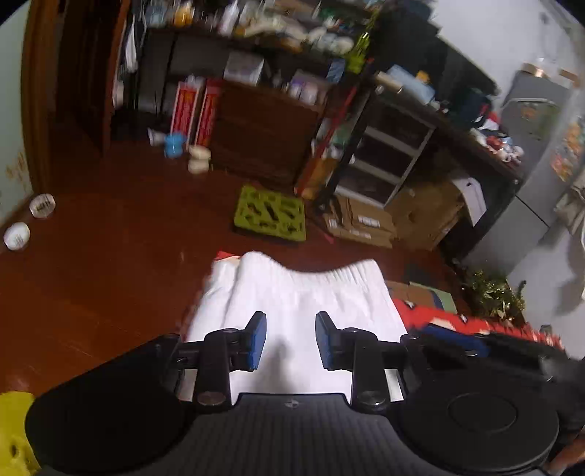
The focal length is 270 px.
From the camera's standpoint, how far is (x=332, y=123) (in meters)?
1.13

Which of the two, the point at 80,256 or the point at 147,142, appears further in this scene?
the point at 147,142

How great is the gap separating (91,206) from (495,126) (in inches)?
77.79

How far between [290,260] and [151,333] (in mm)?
586

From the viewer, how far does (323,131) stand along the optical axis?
3.905 ft

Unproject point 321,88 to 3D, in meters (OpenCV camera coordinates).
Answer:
(0.135, -0.782, 1.097)

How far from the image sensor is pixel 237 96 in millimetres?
1121

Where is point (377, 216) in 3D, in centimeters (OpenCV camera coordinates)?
(48.5, -22.7, 149.8)

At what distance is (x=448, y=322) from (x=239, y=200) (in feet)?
3.19

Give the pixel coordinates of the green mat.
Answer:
[271, 214]

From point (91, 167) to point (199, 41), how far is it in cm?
96.9

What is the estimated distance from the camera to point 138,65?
0.95 meters

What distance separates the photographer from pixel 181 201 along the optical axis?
3.619 feet

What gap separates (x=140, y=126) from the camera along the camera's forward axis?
4.489ft

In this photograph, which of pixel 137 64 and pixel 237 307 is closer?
pixel 237 307

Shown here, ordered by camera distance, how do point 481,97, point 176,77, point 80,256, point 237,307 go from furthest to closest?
1. point 176,77
2. point 481,97
3. point 80,256
4. point 237,307

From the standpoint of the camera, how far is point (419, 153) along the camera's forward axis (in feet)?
4.66

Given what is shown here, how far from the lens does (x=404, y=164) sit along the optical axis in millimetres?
1471
